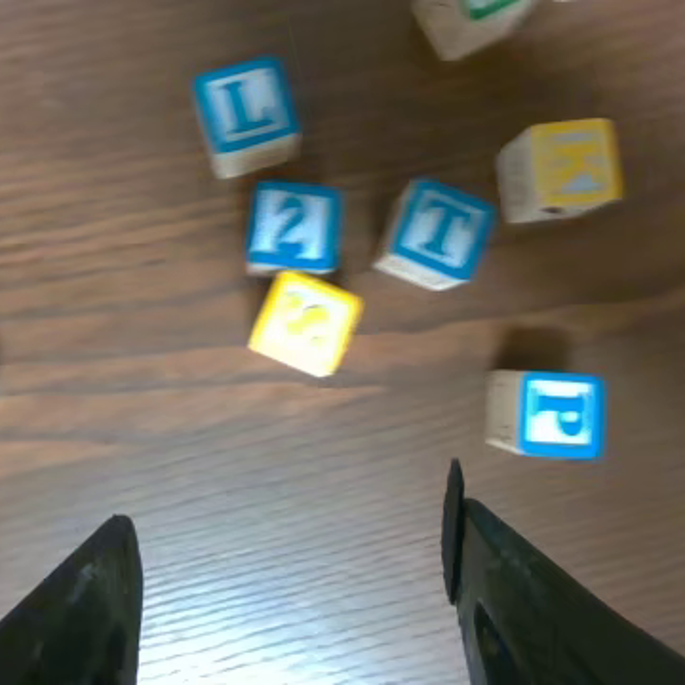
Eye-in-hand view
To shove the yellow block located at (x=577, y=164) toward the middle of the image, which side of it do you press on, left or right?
right
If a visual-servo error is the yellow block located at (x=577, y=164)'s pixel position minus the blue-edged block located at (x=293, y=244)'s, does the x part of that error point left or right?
right
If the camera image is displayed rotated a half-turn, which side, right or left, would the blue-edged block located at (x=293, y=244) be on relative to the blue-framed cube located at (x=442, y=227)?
right
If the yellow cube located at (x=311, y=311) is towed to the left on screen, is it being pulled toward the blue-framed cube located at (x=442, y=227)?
no
